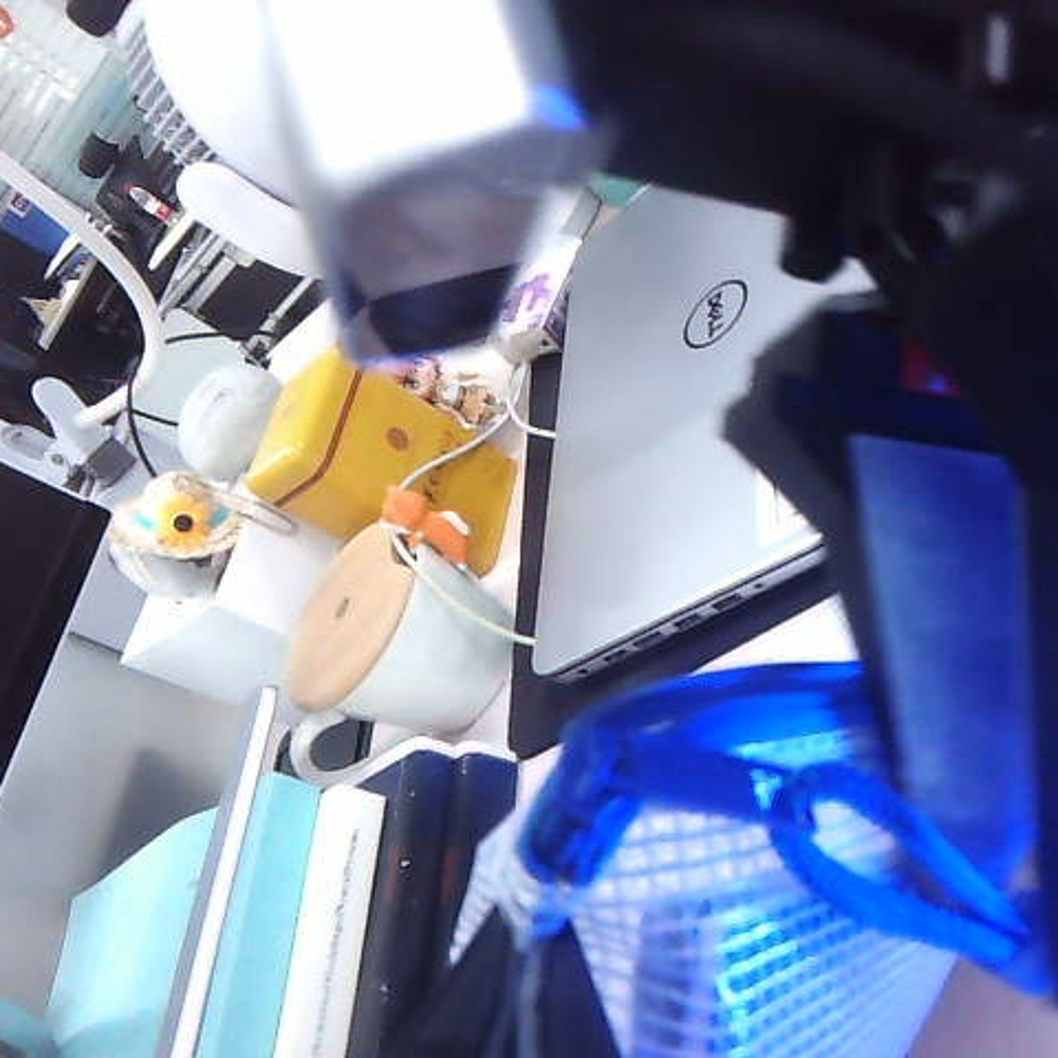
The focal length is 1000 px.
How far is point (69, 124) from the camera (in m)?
4.193
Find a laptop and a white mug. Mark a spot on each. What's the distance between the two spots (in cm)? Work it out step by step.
Laptop: at (668, 530), depth: about 42.9 cm
White mug: at (380, 651), depth: about 46.3 cm
Gap in the image plane: about 14.4 cm
Depth gap = 46.3 - 42.9 = 3.4 cm
Distance = sqrt(gap in the image plane^2 + depth gap^2) = sqrt(14.4^2 + 3.4^2) = 14.8 cm
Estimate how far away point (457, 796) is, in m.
0.444
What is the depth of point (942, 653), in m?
0.133
